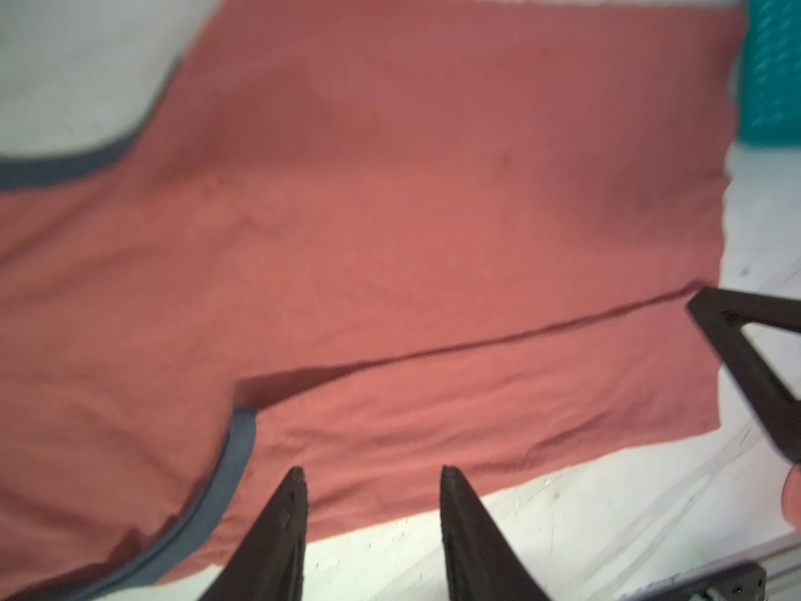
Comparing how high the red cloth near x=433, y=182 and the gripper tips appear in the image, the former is higher.
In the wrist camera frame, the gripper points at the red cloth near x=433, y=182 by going up.
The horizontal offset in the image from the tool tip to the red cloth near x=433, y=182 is 4 cm to the right.
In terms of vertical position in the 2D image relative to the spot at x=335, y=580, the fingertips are further up.
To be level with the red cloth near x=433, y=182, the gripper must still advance 20 cm.
